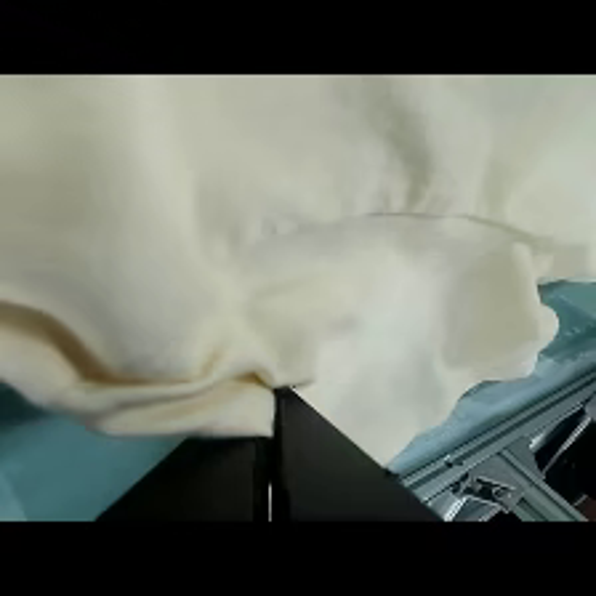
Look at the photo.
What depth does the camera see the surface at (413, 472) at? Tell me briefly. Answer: About 0.366 m.
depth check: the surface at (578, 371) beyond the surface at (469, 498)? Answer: Yep
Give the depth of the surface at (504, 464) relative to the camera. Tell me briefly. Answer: I'd say 0.406 m.
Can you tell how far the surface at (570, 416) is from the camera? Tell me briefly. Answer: I'd estimate 0.541 m.
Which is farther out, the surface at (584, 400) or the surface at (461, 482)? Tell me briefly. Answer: I think the surface at (584, 400).
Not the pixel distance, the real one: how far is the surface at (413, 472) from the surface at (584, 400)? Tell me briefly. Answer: approx 0.237 m
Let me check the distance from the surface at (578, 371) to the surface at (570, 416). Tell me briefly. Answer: Somewhere around 0.074 m.
